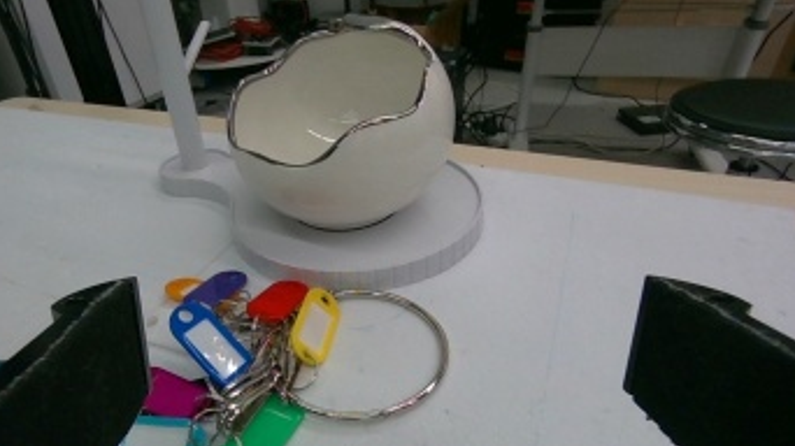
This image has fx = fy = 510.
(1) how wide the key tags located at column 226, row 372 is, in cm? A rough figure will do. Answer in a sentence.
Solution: The key tags located at column 226, row 372 is approximately 2 centimetres in width.
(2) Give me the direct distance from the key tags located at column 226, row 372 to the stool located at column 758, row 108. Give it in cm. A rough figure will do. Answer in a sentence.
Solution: In the real scene, the key tags located at column 226, row 372 and the stool located at column 758, row 108 are separated by 110 centimetres, point to point.
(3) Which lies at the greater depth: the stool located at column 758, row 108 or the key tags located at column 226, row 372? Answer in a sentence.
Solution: As for the stool located at column 758, row 108 and the key tags located at column 226, row 372, the farther away is the stool.
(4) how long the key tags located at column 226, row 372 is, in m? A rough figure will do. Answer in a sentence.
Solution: Measured end to end, the key tags located at column 226, row 372 is approximately 0.04 metres.
